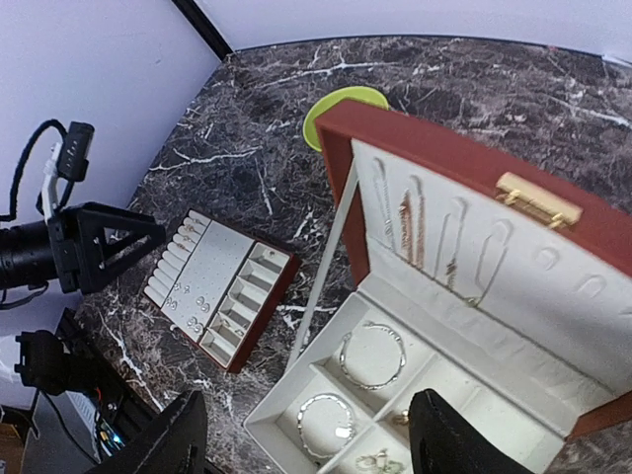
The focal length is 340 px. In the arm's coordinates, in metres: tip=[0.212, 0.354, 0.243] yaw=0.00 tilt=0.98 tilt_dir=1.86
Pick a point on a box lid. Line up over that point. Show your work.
Box lid: pixel (474, 178)
Spot straight below the gripper: (404, 398)
Error right in the image ≈ 0.064 m
Error up in the image ≈ 0.078 m
Image right, in the arm's axes = (cos(yaw), sin(yaw)) = (cos(0.00), sin(0.00)) = (1.000, 0.000)
Image up, in the arm's axes = (-sin(yaw), cos(yaw)) = (0.000, 1.000)
Move = error right · image right + error up · image up = 0.064 · (1.000, 0.000) + 0.078 · (0.000, 1.000) = (0.064, 0.078) m
Target = tip + move = (0.212, 0.354) + (0.064, 0.078) = (0.276, 0.432) m
Distance to move = √(0.064² + 0.078²) = 0.101 m
Already lined up (within 0.02 m)? 0.101 ≥ 0.02, so no
